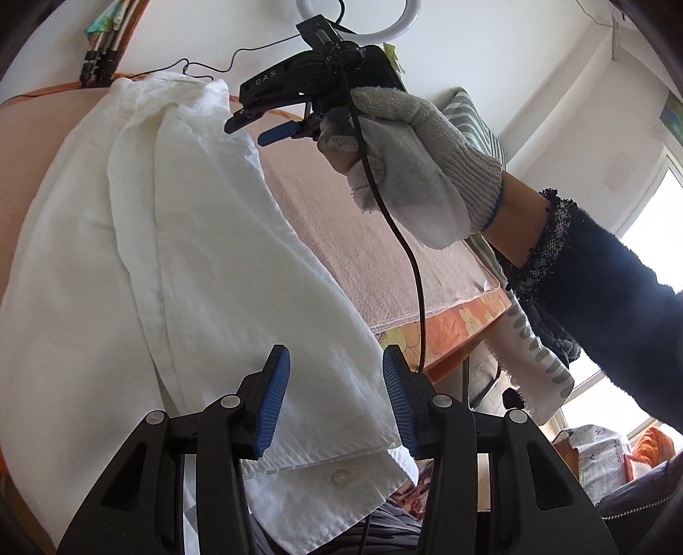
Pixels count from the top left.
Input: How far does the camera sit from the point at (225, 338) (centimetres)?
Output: It's 11.3 cm away.
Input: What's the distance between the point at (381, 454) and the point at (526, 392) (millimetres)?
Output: About 768 mm, straight-line.
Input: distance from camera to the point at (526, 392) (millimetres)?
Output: I'd say 586 mm.
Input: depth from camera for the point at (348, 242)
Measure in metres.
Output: 0.280 m or so.
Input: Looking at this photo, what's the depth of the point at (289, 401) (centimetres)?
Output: The point at (289, 401) sits about 11.2 cm away.
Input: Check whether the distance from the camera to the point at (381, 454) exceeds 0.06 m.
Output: yes
